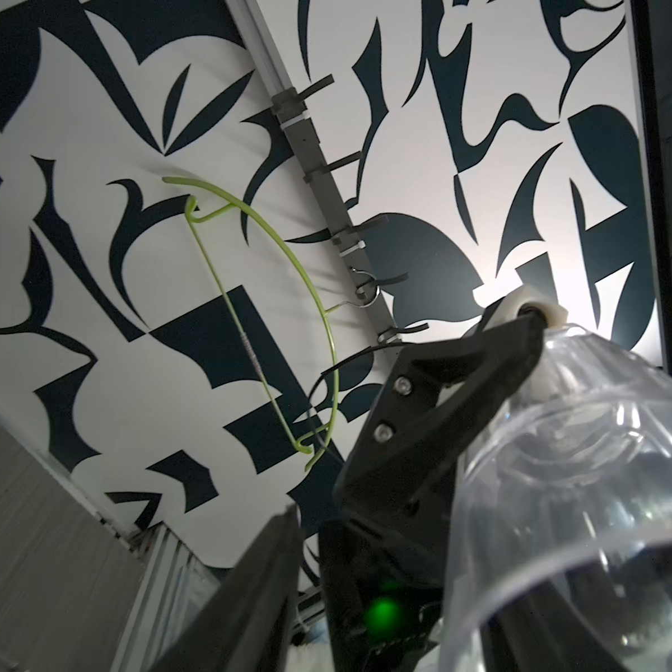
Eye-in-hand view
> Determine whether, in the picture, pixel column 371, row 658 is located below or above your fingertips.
In the picture, pixel column 371, row 658 is below the fingertips.
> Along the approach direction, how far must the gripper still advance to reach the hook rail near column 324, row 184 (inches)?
About 17.3in along the axis.
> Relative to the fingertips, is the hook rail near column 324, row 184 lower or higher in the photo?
The hook rail near column 324, row 184 is higher in the photo.
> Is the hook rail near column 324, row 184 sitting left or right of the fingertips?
Left for the hook rail near column 324, row 184.
